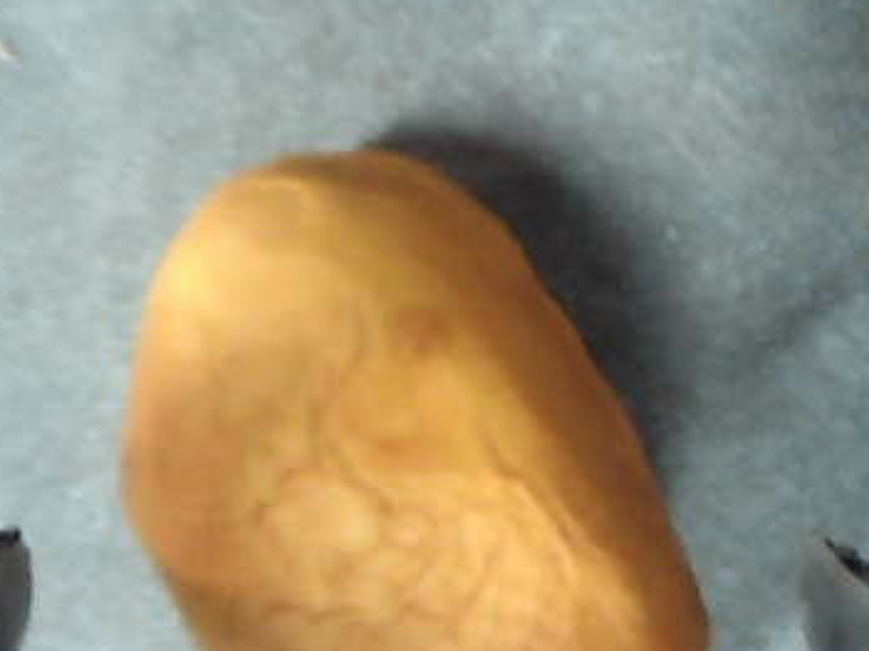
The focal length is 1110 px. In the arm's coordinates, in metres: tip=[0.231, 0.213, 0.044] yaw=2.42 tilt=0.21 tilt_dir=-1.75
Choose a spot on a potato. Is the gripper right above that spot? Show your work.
Potato: pixel (394, 496)
Spot straight below the gripper: (437, 561)
Gap right in the image ≈ -0.003 m
Gap up in the image ≈ 0.013 m
Image right, in the arm's axes = (cos(yaw), sin(yaw)) = (cos(2.42), sin(2.42)) = (-0.751, 0.661)
Image up, in the arm's axes = (-sin(yaw), cos(yaw)) = (-0.661, -0.751)
Move = gap right × image right + gap up × image up = -0.003 × (-0.751, 0.661) + 0.013 × (-0.661, -0.751) = (-0.006, -0.012) m
Goal = tip + move = (0.231, 0.213) + (-0.006, -0.012) = (0.225, 0.201) m
Distance to move = √((-0.006)² + (-0.012)²) = 0.013 m
Lined up (within 0.02 m)? 0.013 < 0.02, so yes
